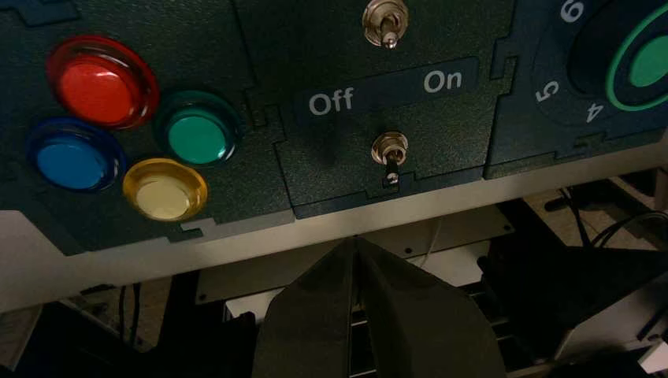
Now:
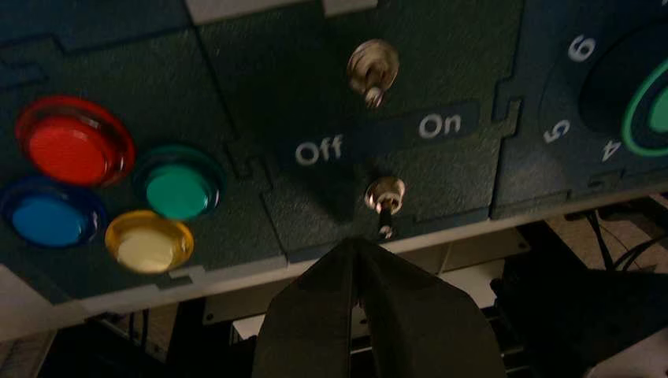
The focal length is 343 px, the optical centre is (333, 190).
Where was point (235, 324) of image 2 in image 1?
[227, 304]
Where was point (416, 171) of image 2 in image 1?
[419, 126]
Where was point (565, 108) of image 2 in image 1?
[555, 69]
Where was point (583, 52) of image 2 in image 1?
[573, 14]
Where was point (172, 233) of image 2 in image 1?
[188, 181]
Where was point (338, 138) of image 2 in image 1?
[349, 90]
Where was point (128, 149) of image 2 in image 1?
[152, 92]
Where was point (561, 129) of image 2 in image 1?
[551, 90]
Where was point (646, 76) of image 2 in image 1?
[628, 34]
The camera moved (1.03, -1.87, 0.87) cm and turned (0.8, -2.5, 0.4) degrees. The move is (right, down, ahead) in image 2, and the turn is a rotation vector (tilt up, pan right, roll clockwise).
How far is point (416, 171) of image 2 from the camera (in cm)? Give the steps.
In image 1: (419, 126)
Lens distortion: small
Corrected for the turn = (419, 126) rotated by (-0.8, 2.5, -0.4) degrees = (434, 130)
Shift in y = 130 - 171 = -41 px
Pixels from centre = 130 - 190 = -60 px
Depth = (focal length × move down - pixels from centre × move ahead) / shift = (343 × (-1.87) - (-60) × 0.87) / (-41) = (-641.41 - (-52.2)) / (-41) = -589.21 / (-41) = 14.4 cm
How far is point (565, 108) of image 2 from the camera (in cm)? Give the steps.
In image 1: (555, 69)
Lens distortion: small
Corrected for the turn = (555, 69) rotated by (-0.8, 2.5, -0.4) degrees = (575, 69)
Shift in y = 69 - 108 = -39 px
Pixels from centre = 69 - 190 = -121 px
Depth = (focal length × move down - pixels from centre × move ahead) / shift = (343 × (-1.87) - (-121) × 0.87) / (-39) = (-641.41 - (-105.27)) / (-39) = -536.14 / (-39) = 13.7 cm
